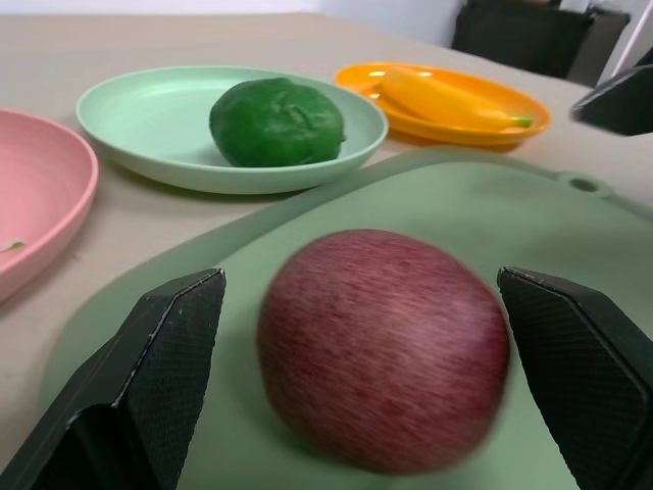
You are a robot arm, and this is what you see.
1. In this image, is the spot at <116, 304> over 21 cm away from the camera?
No.
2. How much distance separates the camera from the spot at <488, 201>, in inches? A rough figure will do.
9 in.
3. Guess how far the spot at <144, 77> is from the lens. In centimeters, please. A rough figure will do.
29 cm.
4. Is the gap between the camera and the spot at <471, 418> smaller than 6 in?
Yes.
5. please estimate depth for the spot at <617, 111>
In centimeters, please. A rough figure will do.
15 cm.
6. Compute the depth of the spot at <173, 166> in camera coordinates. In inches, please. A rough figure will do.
7 in.
